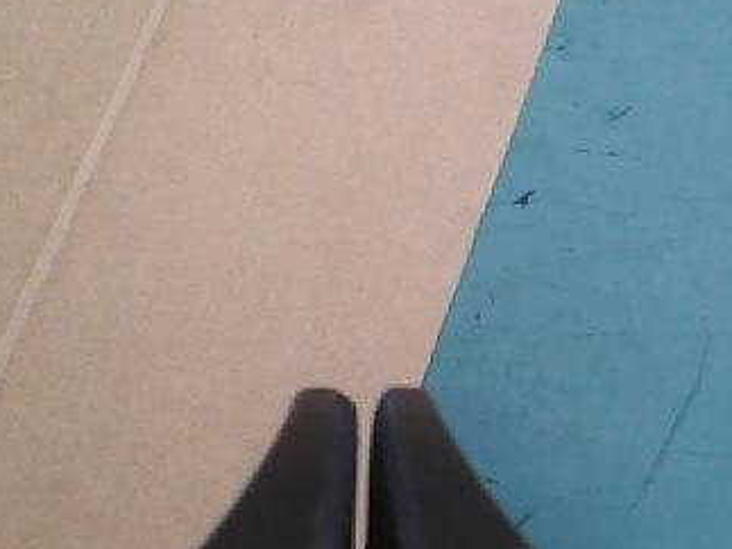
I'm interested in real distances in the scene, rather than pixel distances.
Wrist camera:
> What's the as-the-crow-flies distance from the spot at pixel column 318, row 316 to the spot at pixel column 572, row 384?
6.5 centimetres.
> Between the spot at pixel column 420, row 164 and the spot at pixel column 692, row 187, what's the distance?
7.1 centimetres.
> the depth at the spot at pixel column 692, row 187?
29.0 centimetres.
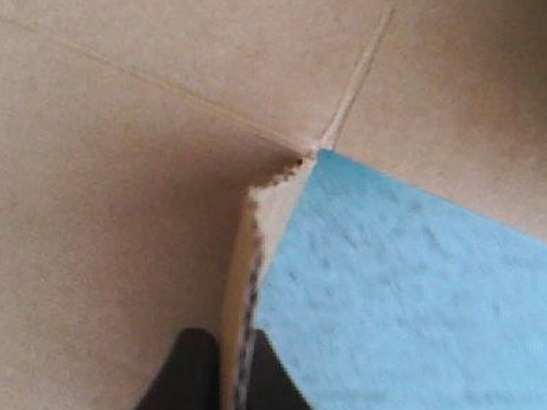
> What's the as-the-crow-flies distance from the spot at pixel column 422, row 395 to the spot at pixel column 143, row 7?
16.1 centimetres.
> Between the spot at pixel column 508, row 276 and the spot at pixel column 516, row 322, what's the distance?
1.7 centimetres.
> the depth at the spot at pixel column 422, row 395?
24.7 centimetres.
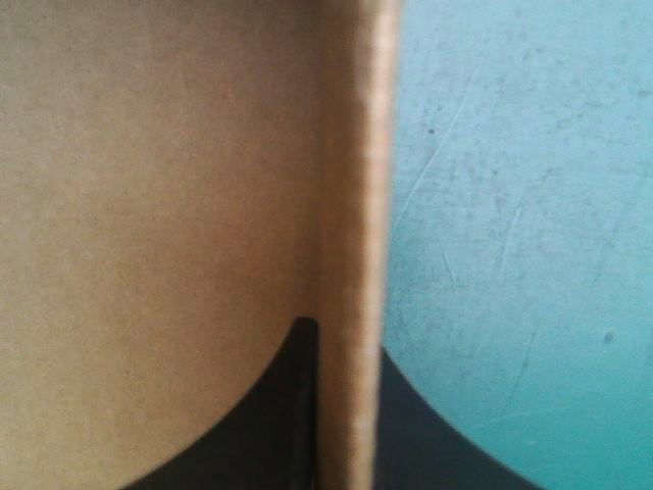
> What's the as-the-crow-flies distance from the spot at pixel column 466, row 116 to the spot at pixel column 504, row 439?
14.1 centimetres.
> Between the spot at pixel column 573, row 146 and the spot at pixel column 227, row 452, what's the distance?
19.3 centimetres.
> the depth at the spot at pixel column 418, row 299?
21.5 centimetres.
